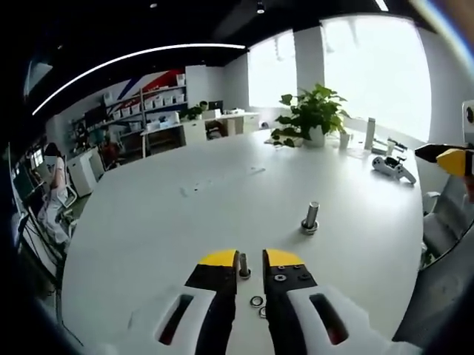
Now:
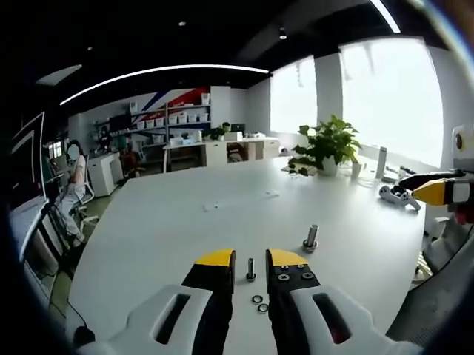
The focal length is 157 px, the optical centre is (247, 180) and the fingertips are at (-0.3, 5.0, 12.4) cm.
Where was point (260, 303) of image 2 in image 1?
[260, 306]
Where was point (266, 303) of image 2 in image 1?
[265, 305]
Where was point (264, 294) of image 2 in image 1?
[262, 295]
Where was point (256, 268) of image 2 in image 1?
[250, 264]
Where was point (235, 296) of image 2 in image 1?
[238, 297]
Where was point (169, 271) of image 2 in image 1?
[159, 269]
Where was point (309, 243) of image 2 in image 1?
[308, 224]
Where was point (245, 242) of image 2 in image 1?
[234, 226]
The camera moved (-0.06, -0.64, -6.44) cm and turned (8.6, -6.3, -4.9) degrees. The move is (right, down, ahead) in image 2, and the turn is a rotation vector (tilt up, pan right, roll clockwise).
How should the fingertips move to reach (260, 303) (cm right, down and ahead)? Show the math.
Match in image 1: (260, 306)
Lens distortion: large, but it mostly cancels out here
Corrected for the turn = (260, 306) rotated by (-8.6, 6.3, 4.9) degrees = (267, 354)
Disparity in y = 354 - 303 = 51 px
Pixels from centre = 354 - 180 = 174 px
Depth = (focal length * move down - pixels from centre * move ahead) / disparity = (157 * (-0.64) - 174 * (-6.44)) / 51 = (-100.48 - (-1120.56)) / 51 = 1020.08 / 51 = 20.0 cm
Right of the camera: about 2.1 cm
Down from the camera: about 20.4 cm
From the fingertips = (right, down, depth) - fingertips = (2.1, 20.4, 20.0) - (-0.3, 5.0, 12.4) = (2.4, 15.4, 7.6) cm
Between the fingers? no
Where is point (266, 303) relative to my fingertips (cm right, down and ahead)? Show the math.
Match in image 1: (265, 305)
Lens distortion: large, but it mostly cancels out here
Corrected for the turn = (265, 305) rotated by (-8.6, 6.3, 4.9) degrees = (273, 354)
Disparity in y = 354 - 303 = 51 px
Pixels from centre = 354 - 180 = 174 px
Depth = (focal length * move down - pixels from centre * move ahead) / disparity = (157 * (-0.64) - 174 * (-6.44)) / 51 = (-100.48 - (-1120.56)) / 51 = 1020.08 / 51 = 20.0 cm
Right of the camera: about 3.1 cm
Down from the camera: about 20.7 cm
From the fingertips = (right, down, depth) - fingertips = (3.1, 20.7, 20.0) - (-0.3, 5.0, 12.4) = (3.4, 15.7, 7.6) cm
Between the fingers? no
